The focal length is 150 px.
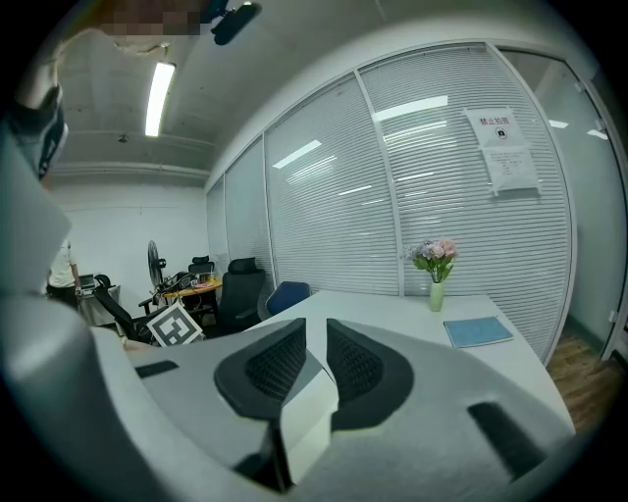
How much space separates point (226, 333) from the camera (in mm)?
1098

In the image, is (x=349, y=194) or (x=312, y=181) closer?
(x=349, y=194)

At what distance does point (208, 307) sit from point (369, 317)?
2.481m

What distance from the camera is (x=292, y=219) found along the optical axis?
1.185 metres

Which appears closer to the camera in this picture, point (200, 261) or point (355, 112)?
point (355, 112)

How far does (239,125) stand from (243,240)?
1741mm

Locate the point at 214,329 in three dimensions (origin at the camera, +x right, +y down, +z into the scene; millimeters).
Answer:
(-987, 807, 1158)

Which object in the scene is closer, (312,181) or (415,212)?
(415,212)

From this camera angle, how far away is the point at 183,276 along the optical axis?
4.382 ft

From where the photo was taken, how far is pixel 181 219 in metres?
2.362

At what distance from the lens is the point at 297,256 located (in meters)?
1.189

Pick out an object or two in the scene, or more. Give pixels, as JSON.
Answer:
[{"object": "white pages", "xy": [309, 417]}]

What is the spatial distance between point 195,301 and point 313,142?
81.92 inches

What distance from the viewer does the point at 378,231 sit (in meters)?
0.805

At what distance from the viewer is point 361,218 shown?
2.800 feet

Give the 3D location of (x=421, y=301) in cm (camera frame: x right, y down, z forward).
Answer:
(52.6, 27.3, 62.2)

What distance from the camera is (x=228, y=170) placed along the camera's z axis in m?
1.925

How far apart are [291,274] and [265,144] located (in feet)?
4.465
